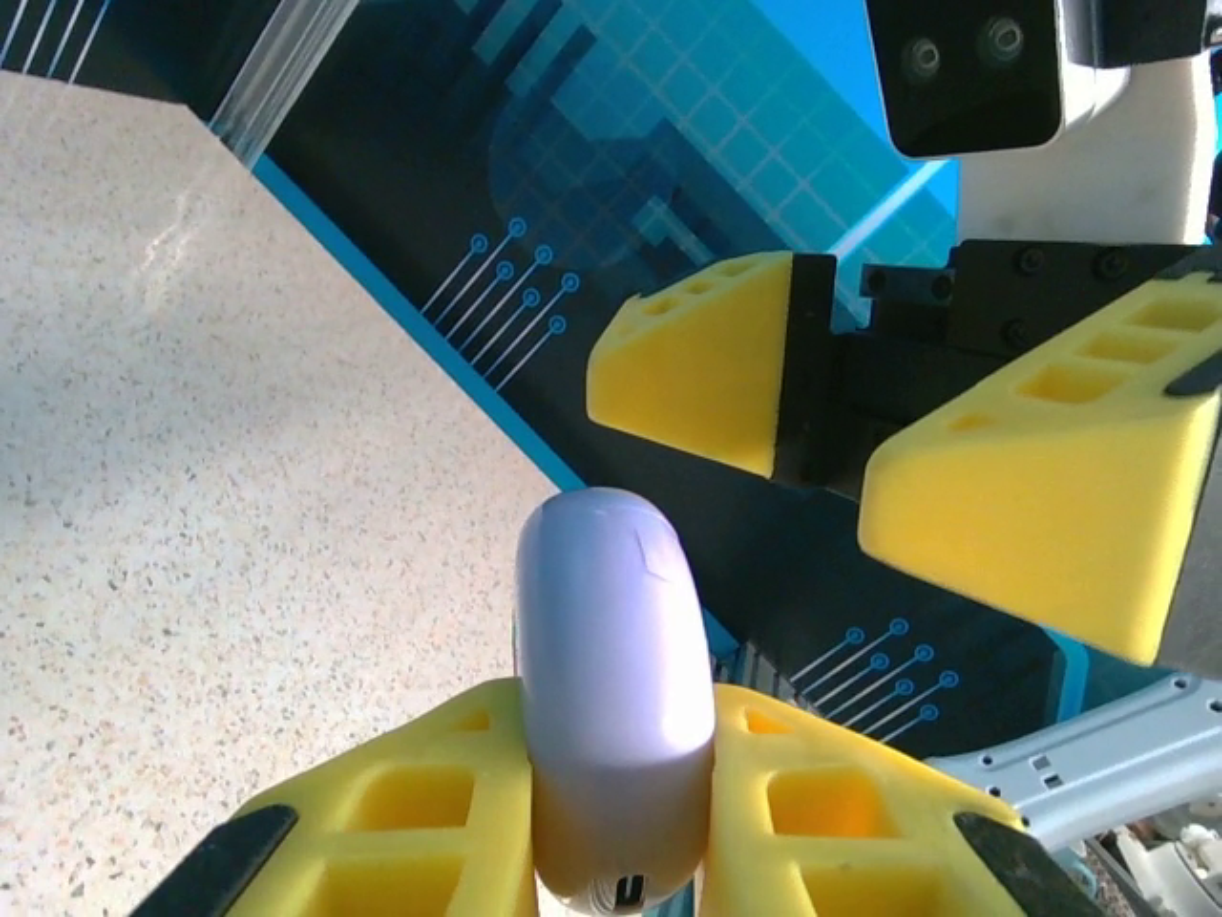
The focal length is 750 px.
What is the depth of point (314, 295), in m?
0.620
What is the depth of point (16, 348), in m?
0.382
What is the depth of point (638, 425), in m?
0.172
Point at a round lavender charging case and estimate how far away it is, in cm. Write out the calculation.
Pixel: (611, 669)
Edge pixels: (523, 708), (713, 689)
Span in pixels = sqrt((713 - 523)**2 + (708 - 689)**2) = 191 px
True span ~ 1.9 cm
Distance from the camera = focal length * true span / span in pixels = 750 * 1.9 / 191 = 7.5 cm
